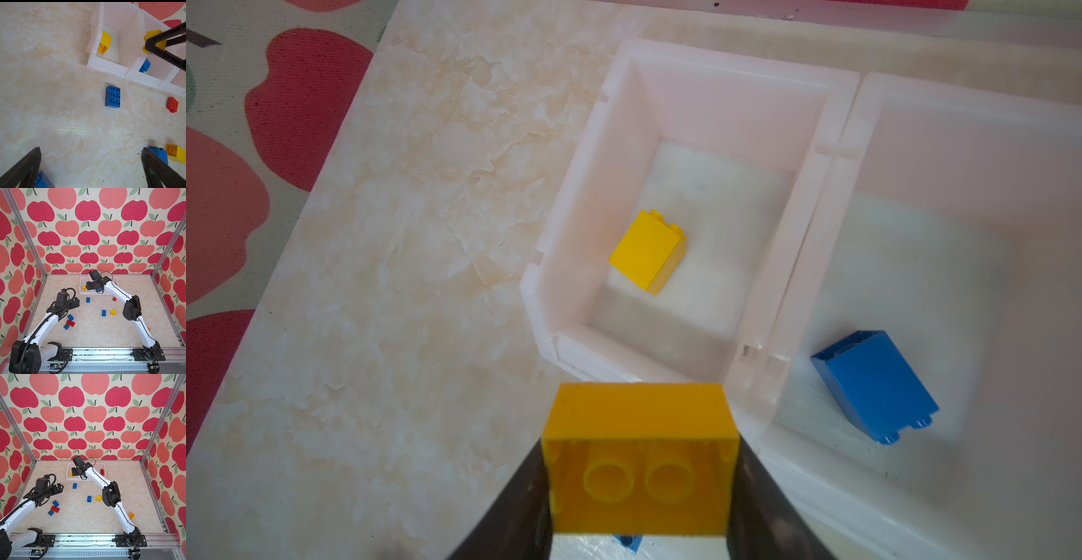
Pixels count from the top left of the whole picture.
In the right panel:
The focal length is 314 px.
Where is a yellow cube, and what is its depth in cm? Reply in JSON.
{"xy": [649, 252], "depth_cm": 19.5}
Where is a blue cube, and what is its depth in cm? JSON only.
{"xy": [875, 386], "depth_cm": 15.1}
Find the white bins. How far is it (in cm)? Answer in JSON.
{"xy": [836, 161], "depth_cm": 13.1}
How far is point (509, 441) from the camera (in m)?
0.236
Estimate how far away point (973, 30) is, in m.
0.214
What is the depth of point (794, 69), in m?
0.143
